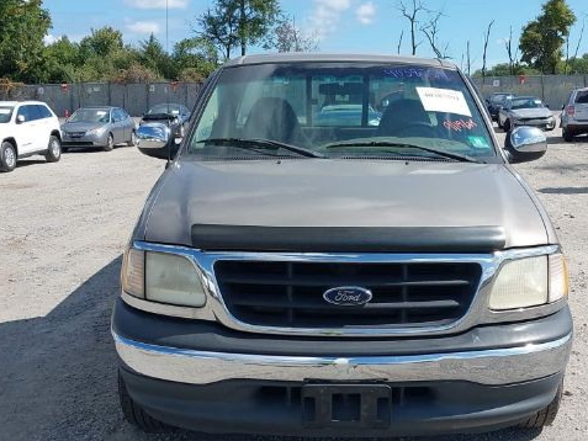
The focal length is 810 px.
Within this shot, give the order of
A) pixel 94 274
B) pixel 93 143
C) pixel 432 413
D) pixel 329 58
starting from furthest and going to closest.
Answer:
pixel 93 143
pixel 94 274
pixel 329 58
pixel 432 413

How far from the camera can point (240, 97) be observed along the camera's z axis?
4869mm

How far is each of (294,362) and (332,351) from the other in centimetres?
16

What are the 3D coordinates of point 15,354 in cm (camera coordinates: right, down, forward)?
(-188, 91, 555)

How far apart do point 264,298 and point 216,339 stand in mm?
252

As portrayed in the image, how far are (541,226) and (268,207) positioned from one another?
1.20 metres

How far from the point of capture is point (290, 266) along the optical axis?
129 inches

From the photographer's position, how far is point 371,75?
493 cm

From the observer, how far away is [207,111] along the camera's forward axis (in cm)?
488

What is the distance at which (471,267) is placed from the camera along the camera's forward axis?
10.8ft

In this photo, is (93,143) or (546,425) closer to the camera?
(546,425)

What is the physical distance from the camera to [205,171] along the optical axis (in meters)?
4.14

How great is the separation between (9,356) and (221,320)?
110 inches

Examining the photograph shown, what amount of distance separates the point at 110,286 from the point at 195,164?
11.1 ft

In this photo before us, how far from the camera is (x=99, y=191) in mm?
15387

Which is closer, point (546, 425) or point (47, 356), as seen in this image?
point (546, 425)

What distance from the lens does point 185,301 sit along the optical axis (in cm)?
336

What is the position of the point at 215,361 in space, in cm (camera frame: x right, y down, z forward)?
(-31, 56, 321)

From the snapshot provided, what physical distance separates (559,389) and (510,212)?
83 centimetres

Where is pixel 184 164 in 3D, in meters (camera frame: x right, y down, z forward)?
(-0.58, -0.30, 4.36)

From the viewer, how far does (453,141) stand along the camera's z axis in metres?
4.57

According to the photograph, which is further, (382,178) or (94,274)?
(94,274)

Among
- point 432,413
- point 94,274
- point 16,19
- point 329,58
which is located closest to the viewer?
point 432,413
